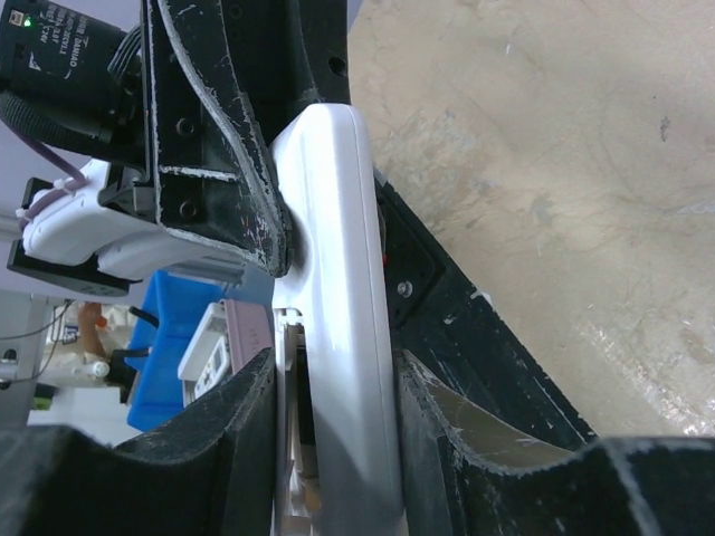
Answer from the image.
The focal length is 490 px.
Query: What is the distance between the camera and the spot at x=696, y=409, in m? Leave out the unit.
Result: 0.218
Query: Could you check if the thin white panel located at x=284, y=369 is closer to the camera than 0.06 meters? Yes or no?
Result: No.
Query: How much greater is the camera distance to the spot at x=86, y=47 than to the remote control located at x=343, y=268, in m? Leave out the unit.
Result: 0.101
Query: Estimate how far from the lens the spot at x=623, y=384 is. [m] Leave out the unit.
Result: 0.246
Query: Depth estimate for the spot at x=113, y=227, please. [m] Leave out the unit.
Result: 0.394
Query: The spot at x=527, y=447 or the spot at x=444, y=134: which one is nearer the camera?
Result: spot at x=527, y=447
